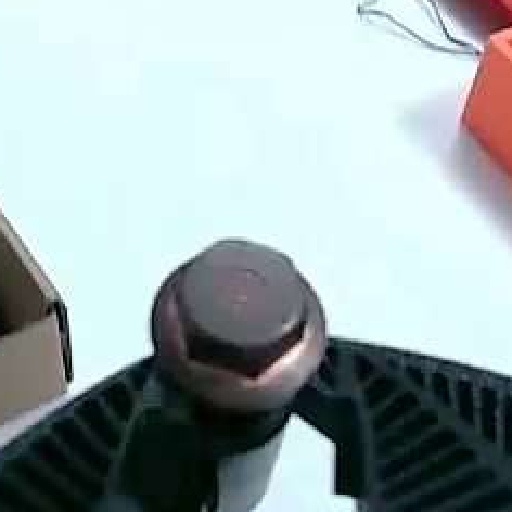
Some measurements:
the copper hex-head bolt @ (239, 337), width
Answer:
2.3 cm
